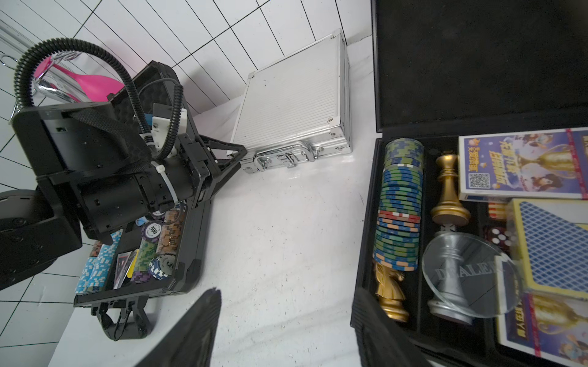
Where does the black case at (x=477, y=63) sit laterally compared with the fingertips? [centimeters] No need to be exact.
19 centimeters right.
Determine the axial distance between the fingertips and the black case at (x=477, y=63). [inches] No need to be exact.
7 inches from the fingertips.
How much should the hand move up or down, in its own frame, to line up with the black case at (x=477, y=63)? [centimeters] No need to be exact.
Shift 10 centimeters up.
